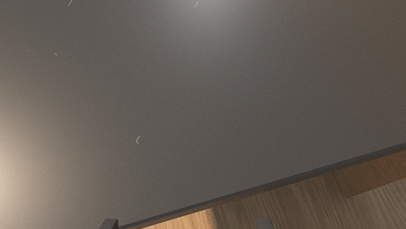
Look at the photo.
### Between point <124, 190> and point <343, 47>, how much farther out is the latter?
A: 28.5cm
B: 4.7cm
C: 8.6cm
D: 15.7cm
B

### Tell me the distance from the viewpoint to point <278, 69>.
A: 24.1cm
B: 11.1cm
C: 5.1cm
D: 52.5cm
A

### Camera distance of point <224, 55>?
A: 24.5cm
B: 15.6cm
A

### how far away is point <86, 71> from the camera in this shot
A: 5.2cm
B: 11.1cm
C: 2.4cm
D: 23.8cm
D

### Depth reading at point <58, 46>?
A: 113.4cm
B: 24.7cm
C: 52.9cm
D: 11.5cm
B

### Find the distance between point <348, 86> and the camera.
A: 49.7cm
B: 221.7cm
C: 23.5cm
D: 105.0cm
C

